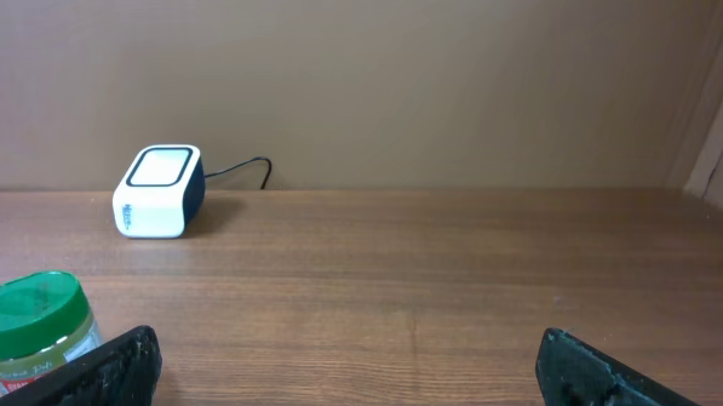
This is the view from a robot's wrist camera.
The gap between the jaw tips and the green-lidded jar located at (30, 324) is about 26.0 cm.
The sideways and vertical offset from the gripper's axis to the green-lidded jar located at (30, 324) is 20.5 cm left and 10.4 cm down.
